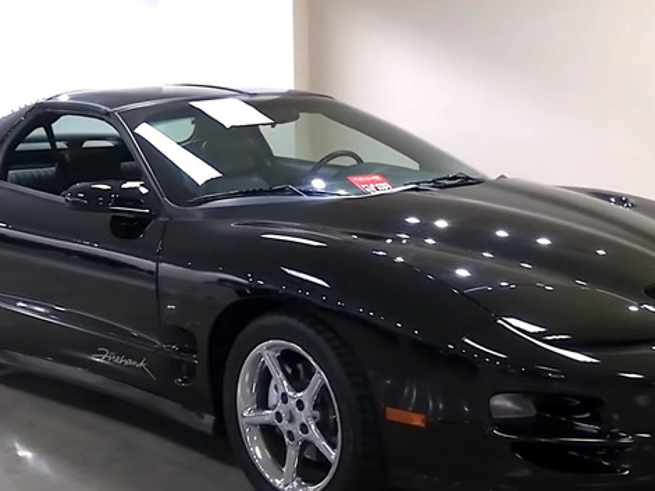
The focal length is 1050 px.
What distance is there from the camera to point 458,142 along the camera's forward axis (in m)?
6.61

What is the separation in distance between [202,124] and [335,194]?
1.98ft

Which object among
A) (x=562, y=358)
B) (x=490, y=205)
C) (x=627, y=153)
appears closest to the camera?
(x=562, y=358)

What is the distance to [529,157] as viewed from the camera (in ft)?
21.0

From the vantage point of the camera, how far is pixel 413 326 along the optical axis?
101 inches

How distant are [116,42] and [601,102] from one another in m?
3.60

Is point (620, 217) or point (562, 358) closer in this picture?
point (562, 358)

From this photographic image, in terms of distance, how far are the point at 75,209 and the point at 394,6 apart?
370cm

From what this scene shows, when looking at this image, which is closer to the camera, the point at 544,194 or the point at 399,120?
the point at 544,194

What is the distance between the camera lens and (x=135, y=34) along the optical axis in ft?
25.0

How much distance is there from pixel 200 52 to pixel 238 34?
0.31 m

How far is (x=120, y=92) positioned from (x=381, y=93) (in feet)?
10.4

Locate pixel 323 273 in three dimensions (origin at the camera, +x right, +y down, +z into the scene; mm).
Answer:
(-11, 74, 2768)

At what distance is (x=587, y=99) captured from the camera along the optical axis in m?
6.20

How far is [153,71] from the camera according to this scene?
7484mm

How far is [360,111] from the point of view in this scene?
4123mm

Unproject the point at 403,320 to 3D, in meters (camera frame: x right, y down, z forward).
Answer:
(0.19, 0.19, 2.58)

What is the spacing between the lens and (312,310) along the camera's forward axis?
2.77 m

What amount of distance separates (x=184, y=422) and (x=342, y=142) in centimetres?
121

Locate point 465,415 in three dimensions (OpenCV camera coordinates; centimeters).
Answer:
(33, 41, 250)

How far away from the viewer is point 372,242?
2.84 metres

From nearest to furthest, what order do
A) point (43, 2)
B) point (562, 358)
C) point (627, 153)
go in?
point (562, 358), point (627, 153), point (43, 2)

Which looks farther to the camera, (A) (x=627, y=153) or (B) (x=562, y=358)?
(A) (x=627, y=153)
